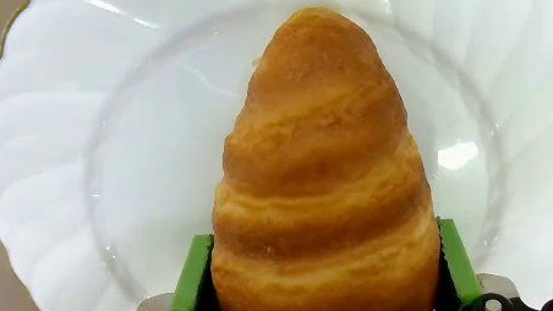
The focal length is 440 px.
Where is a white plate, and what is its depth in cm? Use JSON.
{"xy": [136, 38], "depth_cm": 11.9}
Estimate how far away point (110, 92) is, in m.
0.125
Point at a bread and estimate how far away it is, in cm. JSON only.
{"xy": [327, 258], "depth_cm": 9.9}
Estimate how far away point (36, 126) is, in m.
0.126
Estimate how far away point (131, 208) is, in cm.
14.1
